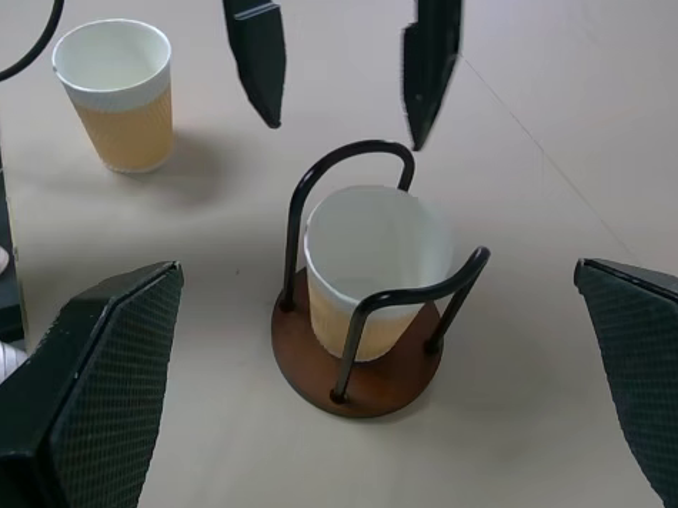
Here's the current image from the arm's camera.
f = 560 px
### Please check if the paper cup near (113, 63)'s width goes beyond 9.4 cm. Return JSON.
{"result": false}

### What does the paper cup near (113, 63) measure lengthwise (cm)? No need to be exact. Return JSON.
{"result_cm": 10}

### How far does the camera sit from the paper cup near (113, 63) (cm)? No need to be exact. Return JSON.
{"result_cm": 38}

